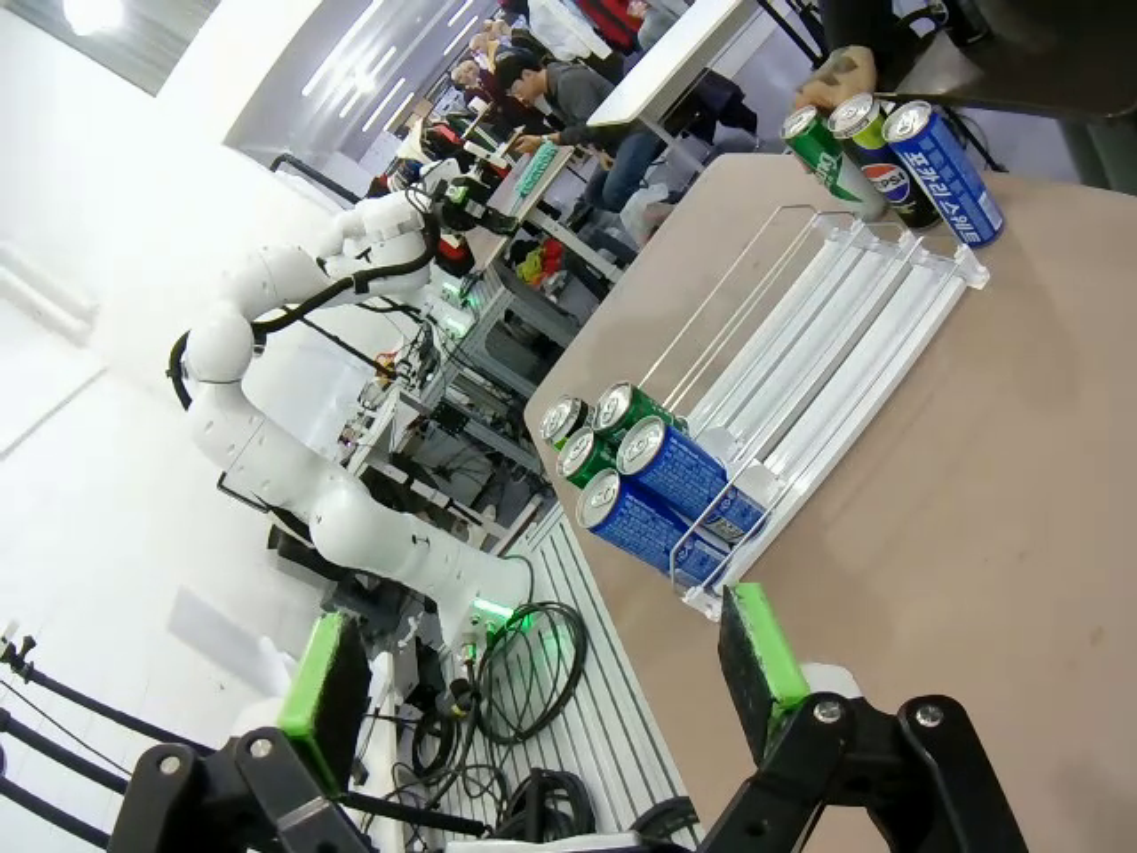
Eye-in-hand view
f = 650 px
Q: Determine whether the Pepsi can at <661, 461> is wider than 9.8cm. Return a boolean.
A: False
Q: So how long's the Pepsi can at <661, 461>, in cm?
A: 13.1cm
